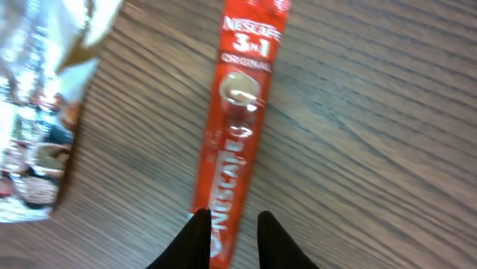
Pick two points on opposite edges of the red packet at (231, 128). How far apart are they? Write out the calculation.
Actual size ≈ 2.9 cm
Edge pixels: (206, 123), (259, 135)
Size in pixels = √((259 − 206)² + (135 − 123)²) = 54 px
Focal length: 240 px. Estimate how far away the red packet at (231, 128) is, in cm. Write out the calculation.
Depth = focal length × actual size ÷ size in pixels = 240 × 2.9 ÷ 54 = 12.9 cm
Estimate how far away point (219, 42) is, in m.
0.133
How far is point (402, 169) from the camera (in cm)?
13.0
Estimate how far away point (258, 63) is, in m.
0.124
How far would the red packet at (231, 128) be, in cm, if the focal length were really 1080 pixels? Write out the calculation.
Depth = focal length × actual size ÷ size in pixels = 1080 × 2.9 ÷ 54 = 58.0 cm
